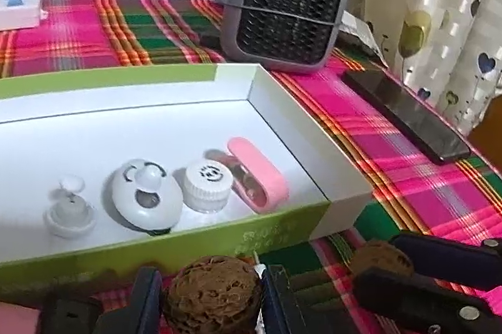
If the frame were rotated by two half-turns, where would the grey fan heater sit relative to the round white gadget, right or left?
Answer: Right
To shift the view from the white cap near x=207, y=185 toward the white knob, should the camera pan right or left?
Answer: Left
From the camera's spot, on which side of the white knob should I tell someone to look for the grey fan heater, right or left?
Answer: Right
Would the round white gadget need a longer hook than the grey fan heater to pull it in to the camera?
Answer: No
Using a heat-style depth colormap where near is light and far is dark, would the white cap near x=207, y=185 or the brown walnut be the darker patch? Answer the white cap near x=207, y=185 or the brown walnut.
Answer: The white cap
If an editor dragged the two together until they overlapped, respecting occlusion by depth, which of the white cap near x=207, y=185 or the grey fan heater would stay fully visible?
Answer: The white cap
